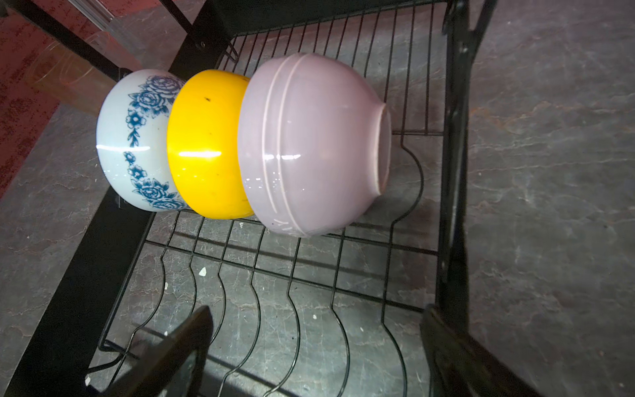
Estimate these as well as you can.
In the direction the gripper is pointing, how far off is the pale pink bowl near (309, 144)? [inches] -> 1.7
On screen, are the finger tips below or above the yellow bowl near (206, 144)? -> below
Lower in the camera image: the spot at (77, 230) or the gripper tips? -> the gripper tips
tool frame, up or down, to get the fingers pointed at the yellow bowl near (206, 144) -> up
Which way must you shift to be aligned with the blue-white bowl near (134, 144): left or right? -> left
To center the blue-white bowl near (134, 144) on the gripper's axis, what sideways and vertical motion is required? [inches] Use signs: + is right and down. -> -4.8, -1.8
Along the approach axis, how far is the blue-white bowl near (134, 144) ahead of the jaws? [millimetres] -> 91
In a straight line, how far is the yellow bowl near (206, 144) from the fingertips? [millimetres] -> 108
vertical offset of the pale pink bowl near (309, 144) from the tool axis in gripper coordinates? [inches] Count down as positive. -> -2.3
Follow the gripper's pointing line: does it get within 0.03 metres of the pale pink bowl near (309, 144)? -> no
